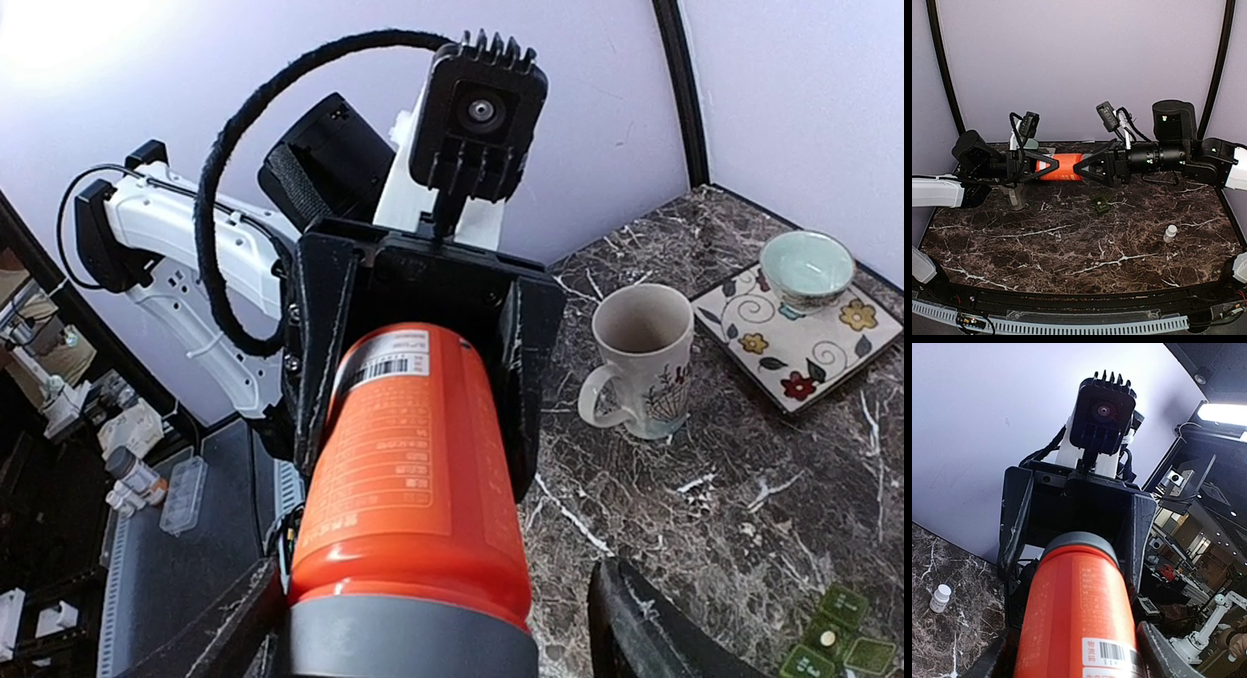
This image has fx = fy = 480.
The distance separating the small bowl at 806,268 and the flowered tray at 848,331 is roughly nine centimetres.
In this image, the depth of the spot at pixel 707,141 is roughly seventy-one centimetres.
Looking through the camera, the small bowl at 806,268 is about forty-six centimetres away.
The grey cap at 409,655 lies at a distance from the white patterned mug at 645,361 of about thirty-five centimetres.
The distance of the spot at pixel 52,406 from the spot at pixel 707,141 is about one hundred sixty-three centimetres.
